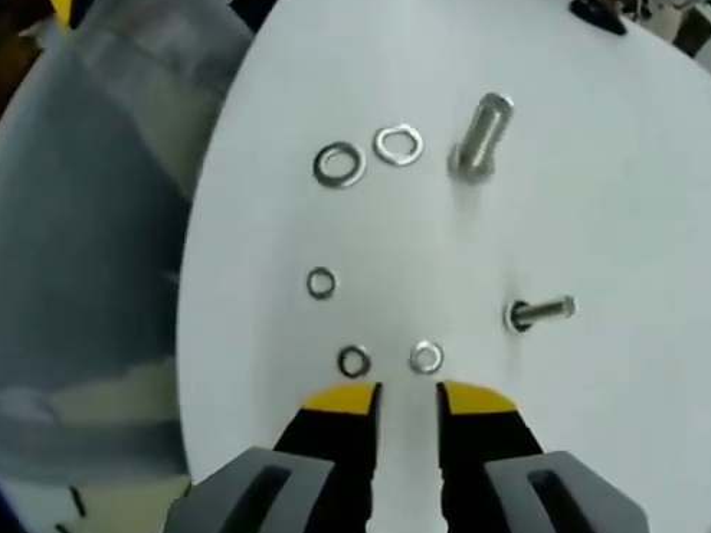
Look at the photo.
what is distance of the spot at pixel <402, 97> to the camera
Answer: The photo places the spot at pixel <402, 97> at a depth of 8 inches.
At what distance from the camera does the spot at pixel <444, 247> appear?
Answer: The estimated depth of the spot at pixel <444, 247> from the camera is 7 inches.
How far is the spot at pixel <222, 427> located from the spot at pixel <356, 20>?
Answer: The distance from the spot at pixel <222, 427> to the spot at pixel <356, 20> is 15 inches.
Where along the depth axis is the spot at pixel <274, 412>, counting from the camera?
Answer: The z-distance from the camera to the spot at pixel <274, 412> is 7 inches.
